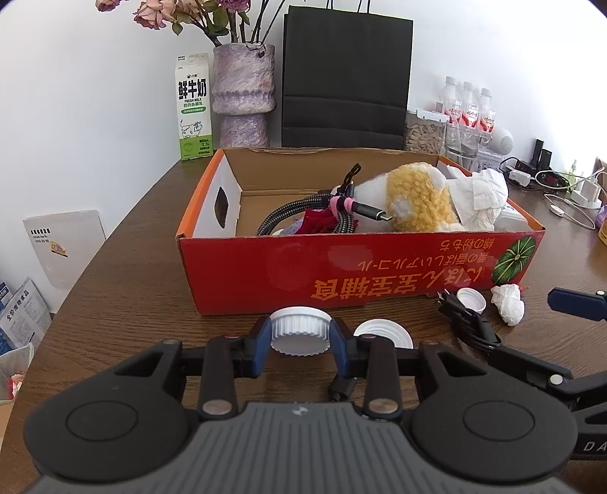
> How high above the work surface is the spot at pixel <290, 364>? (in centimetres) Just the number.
0.0
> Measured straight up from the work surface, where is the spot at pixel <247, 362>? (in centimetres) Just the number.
7.7
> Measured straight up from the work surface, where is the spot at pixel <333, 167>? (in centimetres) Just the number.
4.3
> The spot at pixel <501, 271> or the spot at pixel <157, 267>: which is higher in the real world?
spot at pixel <501, 271>
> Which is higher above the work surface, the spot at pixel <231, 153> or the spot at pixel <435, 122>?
spot at pixel <435, 122>
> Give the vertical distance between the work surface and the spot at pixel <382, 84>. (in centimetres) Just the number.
17.1
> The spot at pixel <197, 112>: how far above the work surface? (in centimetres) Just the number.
10.3
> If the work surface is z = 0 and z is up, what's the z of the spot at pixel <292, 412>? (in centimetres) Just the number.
10.1
